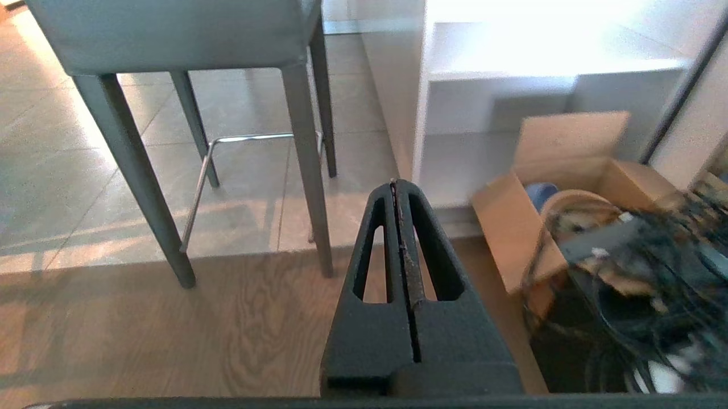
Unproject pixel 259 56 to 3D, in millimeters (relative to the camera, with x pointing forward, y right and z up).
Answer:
(560, -168, 230)

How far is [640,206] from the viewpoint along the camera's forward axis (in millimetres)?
797

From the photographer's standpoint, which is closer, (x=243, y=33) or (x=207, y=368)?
(x=243, y=33)

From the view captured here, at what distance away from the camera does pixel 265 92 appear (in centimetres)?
171.4

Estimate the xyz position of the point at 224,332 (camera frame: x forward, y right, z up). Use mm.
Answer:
(808, -318, -279)

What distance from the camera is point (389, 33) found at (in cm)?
105.9

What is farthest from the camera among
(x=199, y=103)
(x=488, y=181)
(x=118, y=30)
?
(x=199, y=103)

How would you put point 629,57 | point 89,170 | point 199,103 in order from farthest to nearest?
point 199,103 → point 89,170 → point 629,57

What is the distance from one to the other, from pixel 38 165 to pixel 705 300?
1.840 meters

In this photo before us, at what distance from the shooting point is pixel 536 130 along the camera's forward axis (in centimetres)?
81.0

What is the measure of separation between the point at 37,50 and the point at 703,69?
3.146 m

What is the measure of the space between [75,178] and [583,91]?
1657 mm

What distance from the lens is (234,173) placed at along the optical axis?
1.242 m

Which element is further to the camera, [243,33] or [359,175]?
[359,175]

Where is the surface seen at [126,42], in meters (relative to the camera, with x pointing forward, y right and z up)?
(0.533, -0.356, 0.242)

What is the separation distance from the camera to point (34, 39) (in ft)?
7.770

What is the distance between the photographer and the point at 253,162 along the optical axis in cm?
129.3

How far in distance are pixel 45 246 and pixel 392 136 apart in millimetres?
1038

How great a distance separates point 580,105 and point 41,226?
1.635m

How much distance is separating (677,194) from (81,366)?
1335 mm

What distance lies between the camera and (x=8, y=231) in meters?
1.047

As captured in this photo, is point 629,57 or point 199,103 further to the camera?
point 199,103

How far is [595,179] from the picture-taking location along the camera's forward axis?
0.918 metres
